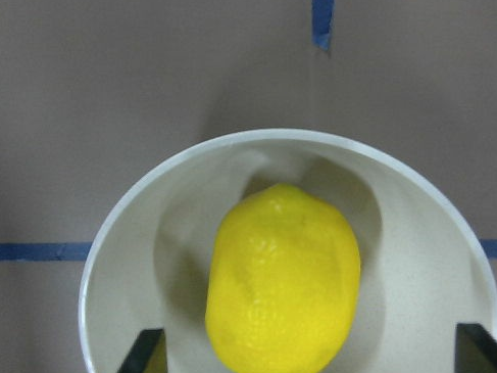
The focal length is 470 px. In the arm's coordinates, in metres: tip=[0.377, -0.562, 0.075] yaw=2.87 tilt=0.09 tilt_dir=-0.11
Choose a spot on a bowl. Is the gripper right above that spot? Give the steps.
Bowl: at (428, 280)
Where the gripper would land: (308, 307)
Error right in the image ≈ 0.050 m
Error up in the image ≈ 0.002 m
Image right, in the arm's axes = (cos(yaw), sin(yaw)) = (cos(2.87), sin(2.87)) = (-0.963, 0.268)
Image up, in the arm's axes = (-sin(yaw), cos(yaw)) = (-0.268, -0.963)
Move = error right × image right + error up × image up = 0.050 × (-0.963, 0.268) + 0.002 × (-0.268, -0.963) = (-0.049, 0.011) m
New position = tip + move = (0.377, -0.562) + (-0.049, 0.011) = (0.328, -0.551) m
Length of the move = √((-0.049)² + 0.011²) = 0.050 m
Lined up (within 0.02 m)? 0.050 ≥ 0.02, so no
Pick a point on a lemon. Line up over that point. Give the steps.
Lemon: at (285, 270)
Where the gripper would land: (308, 307)
Error right in the image ≈ -0.008 m
Error up in the image ≈ 0.014 m
Image right, in the arm's axes = (cos(yaw), sin(yaw)) = (cos(2.87), sin(2.87)) = (-0.963, 0.268)
Image up, in the arm's axes = (-sin(yaw), cos(yaw)) = (-0.268, -0.963)
Move = error right × image right + error up × image up = -0.008 × (-0.963, 0.268) + 0.014 × (-0.268, -0.963) = (0.004, -0.016) m
New position = tip + move = (0.377, -0.562) + (0.004, -0.016) = (0.381, -0.578) m
Length of the move = √(0.004² + (-0.016)²) = 0.016 m
Lined up before the move (within 0.02 m)? 0.016 < 0.02, so yes
